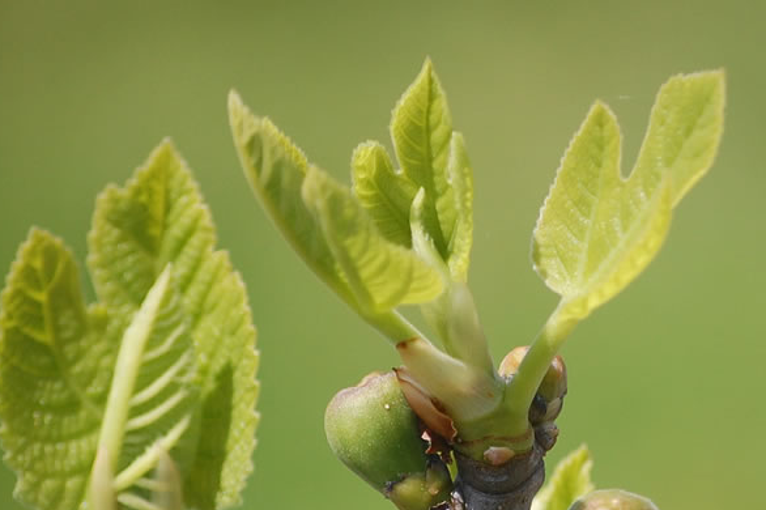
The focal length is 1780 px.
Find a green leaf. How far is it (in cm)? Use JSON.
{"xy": [205, 305], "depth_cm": 26.2}
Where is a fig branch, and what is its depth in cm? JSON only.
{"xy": [488, 413], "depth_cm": 23.0}
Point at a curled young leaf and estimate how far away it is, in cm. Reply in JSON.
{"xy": [49, 377], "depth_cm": 25.9}
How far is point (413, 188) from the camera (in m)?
0.244
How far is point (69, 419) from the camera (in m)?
0.261
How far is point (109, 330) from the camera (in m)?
0.263
